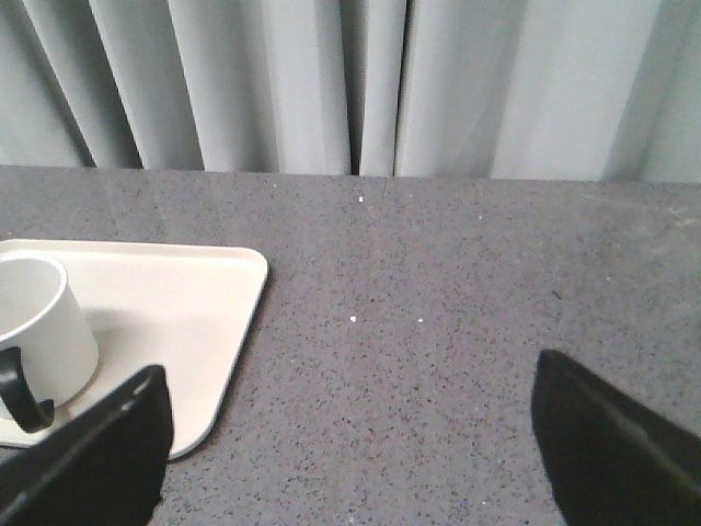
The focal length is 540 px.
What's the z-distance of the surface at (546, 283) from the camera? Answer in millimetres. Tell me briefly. Looking through the camera, the surface at (546, 283) is about 486 mm away.
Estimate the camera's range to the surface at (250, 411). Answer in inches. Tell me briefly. The z-distance from the camera to the surface at (250, 411) is 15.7 in.
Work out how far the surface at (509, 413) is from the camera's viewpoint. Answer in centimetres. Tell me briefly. The surface at (509, 413) is at a depth of 38.6 cm.
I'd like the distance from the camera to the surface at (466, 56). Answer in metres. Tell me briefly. Seen from the camera, the surface at (466, 56) lies at a depth of 0.561 m.
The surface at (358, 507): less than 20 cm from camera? no
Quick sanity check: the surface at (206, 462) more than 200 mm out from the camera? yes
